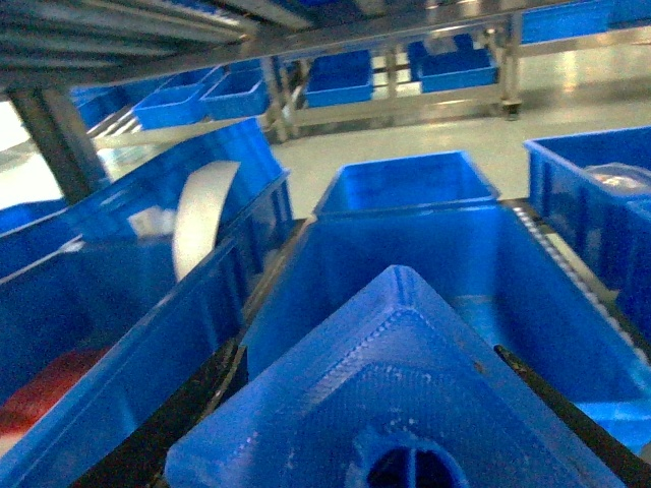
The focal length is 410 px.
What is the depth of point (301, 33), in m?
0.875
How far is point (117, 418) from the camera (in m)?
0.403
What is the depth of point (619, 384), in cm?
30.4
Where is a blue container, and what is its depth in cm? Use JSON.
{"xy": [444, 170], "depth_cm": 101.6}
